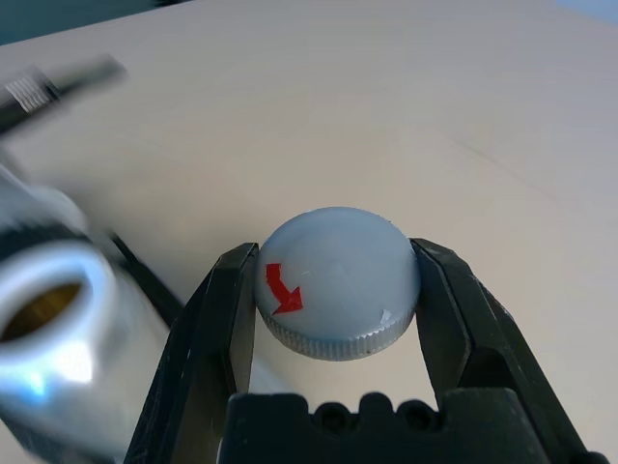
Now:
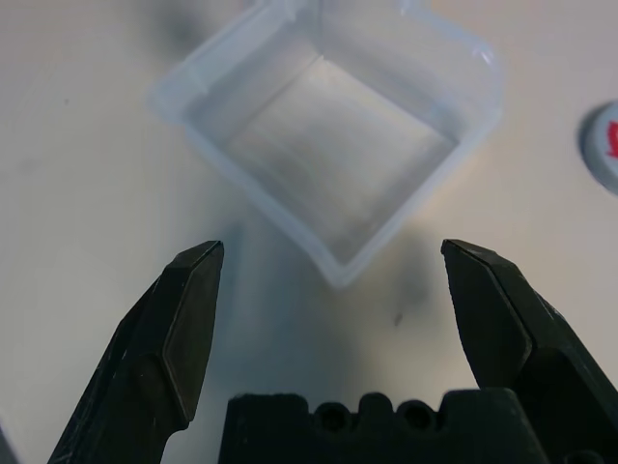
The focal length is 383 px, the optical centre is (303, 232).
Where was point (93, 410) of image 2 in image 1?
on the gripper
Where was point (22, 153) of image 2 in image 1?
out of view
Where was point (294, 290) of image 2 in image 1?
out of view
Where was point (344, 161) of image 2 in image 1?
out of view
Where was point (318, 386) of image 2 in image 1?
out of view
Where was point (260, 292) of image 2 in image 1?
out of view
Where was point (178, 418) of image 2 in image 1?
on the gripper
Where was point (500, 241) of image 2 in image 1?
out of view
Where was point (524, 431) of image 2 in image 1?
on the gripper
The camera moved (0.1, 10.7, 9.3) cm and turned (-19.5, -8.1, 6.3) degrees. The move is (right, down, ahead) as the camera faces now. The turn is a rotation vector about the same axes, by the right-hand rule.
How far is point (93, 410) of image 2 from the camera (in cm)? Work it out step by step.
Same point in image 1: it moves with the camera, so can't triangulate
Depth ≈ 6.7 cm
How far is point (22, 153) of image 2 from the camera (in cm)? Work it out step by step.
Same point in image 1: out of view, so can't triangulate
Depth ≈ 19.7 cm
